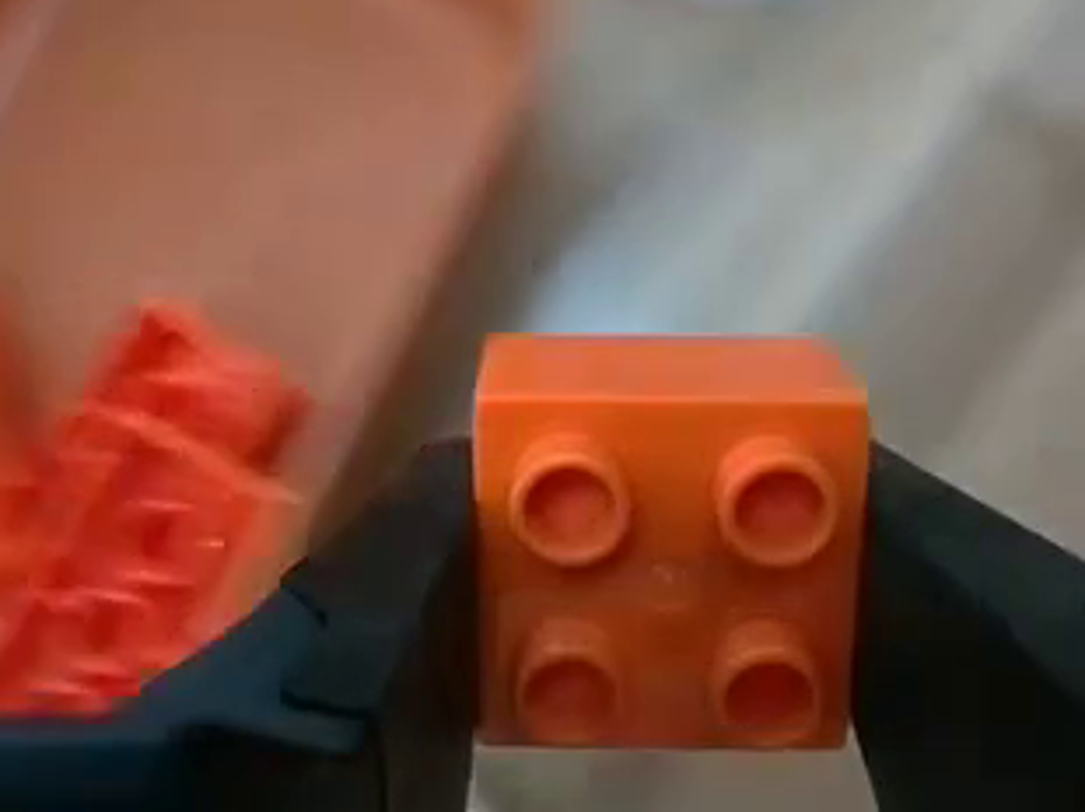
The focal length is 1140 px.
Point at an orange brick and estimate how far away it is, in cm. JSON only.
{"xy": [666, 446], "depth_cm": 8.7}
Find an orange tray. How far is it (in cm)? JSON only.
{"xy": [36, 5], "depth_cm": 25.2}
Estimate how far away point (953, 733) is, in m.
0.075
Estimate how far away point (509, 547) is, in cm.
8.9
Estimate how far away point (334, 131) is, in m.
0.239
